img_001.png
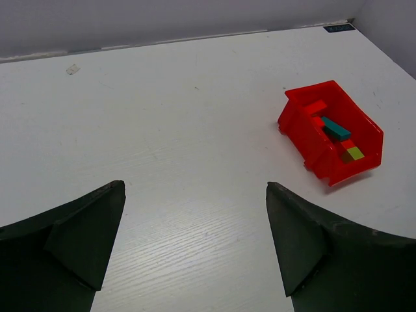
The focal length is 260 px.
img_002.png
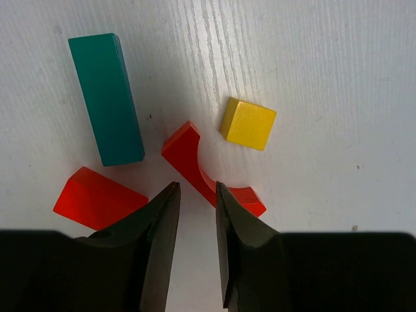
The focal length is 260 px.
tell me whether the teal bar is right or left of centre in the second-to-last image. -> right
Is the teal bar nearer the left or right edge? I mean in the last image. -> left
